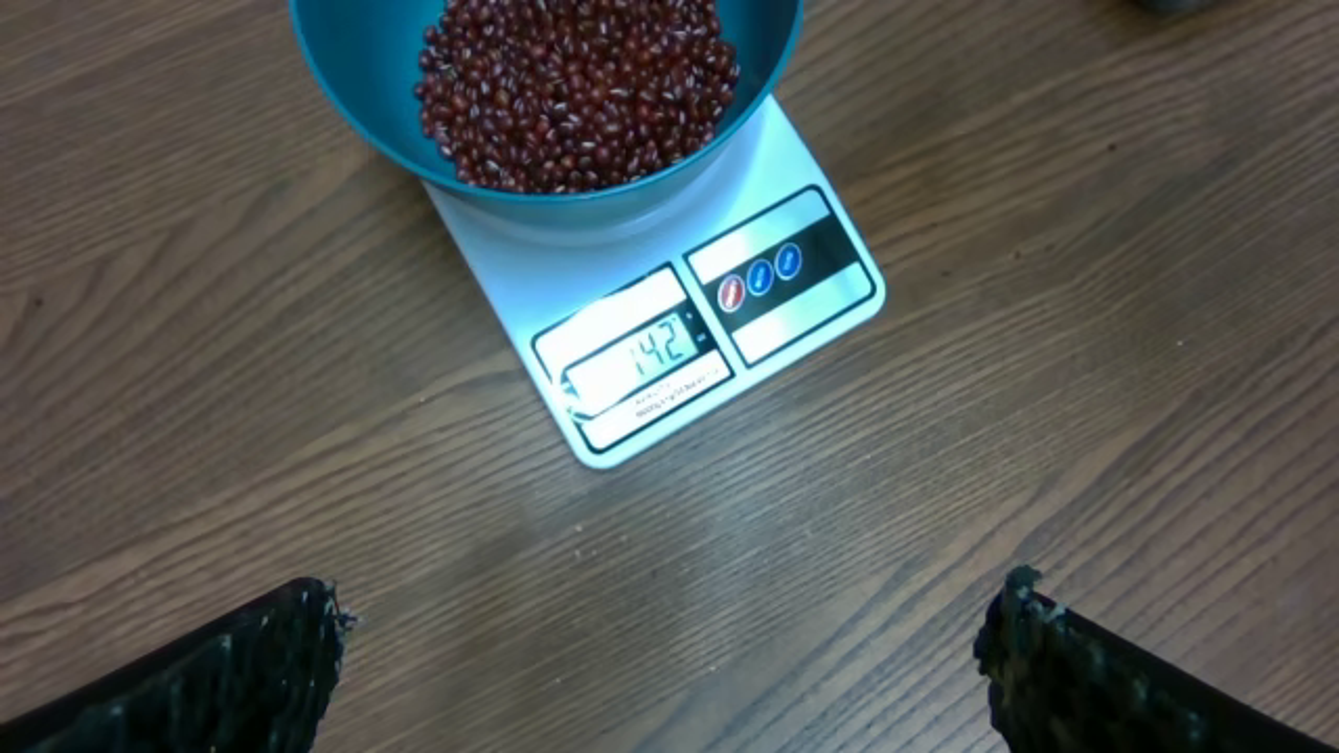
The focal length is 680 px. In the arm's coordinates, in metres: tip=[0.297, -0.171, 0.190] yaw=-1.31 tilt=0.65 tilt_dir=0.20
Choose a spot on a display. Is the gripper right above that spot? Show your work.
Display: at (643, 356)
Going straight down, the gripper lands at: (650, 548)
Gap right in the image: about -0.004 m
Gap up in the image: about 0.079 m
Image right, in the arm's axes = (cos(yaw), sin(yaw)) = (cos(-1.31), sin(-1.31)) = (0.258, -0.966)
Image up, in the arm's axes = (-sin(yaw), cos(yaw)) = (0.966, 0.258)
Move = gap right * image right + gap up * image up = -0.004 * (0.258, -0.966) + 0.079 * (0.966, 0.258) = (0.075, 0.024) m
Target = tip + move = (0.297, -0.171) + (0.075, 0.024) = (0.372, -0.147) m
Distance to move = sqrt(0.075^2 + 0.024^2) = 0.079 m
Lined up (within 0.02 m)? 0.079 >= 0.02, so no
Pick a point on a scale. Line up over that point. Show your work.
Scale: at (657, 306)
Going straight down, the gripper lands at: (650, 548)
Gap right in the image: about 0.002 m
Gap up in the image: about 0.100 m
Image right, in the arm's axes = (cos(yaw), sin(yaw)) = (cos(-1.31), sin(-1.31)) = (0.258, -0.966)
Image up, in the arm's axes = (-sin(yaw), cos(yaw)) = (0.966, 0.258)
Move = gap right * image right + gap up * image up = 0.002 * (0.258, -0.966) + 0.100 * (0.966, 0.258) = (0.097, 0.024) m
Target = tip + move = (0.297, -0.171) + (0.097, 0.024) = (0.394, -0.147) m
Distance to move = sqrt(0.097^2 + 0.024^2) = 0.100 m
Lined up before moving (within 0.02 m)? 0.100 >= 0.02, so no
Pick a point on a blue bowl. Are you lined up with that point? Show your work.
Blue bowl: at (360, 34)
Going straight down, the gripper lands at: (650, 548)
Gap right in the image: about -0.109 m
Gap up in the image: about 0.184 m
Image right, in the arm's axes = (cos(yaw), sin(yaw)) = (cos(-1.31), sin(-1.31)) = (0.258, -0.966)
Image up, in the arm's axes = (-sin(yaw), cos(yaw)) = (0.966, 0.258)
Move = gap right * image right + gap up * image up = -0.109 * (0.258, -0.966) + 0.184 * (0.966, 0.258) = (0.150, 0.153) m
Target = tip + move = (0.297, -0.171) + (0.150, 0.153) = (0.447, -0.018) m
Distance to move = sqrt(0.150^2 + 0.153^2) = 0.214 m
Lined up (within 0.02 m)? 0.214 >= 0.02, so no
